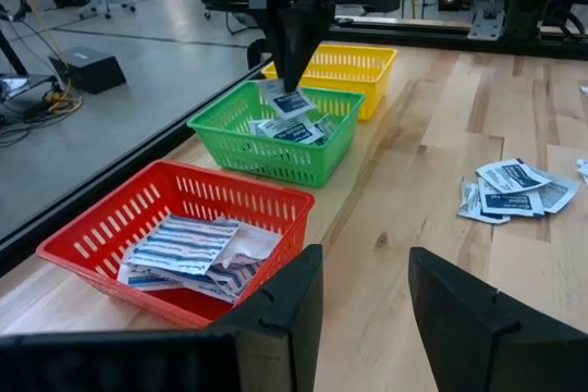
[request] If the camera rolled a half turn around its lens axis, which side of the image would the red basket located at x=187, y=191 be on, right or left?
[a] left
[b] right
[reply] [b]
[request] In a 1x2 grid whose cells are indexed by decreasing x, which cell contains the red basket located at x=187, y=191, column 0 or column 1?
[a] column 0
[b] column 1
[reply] [b]
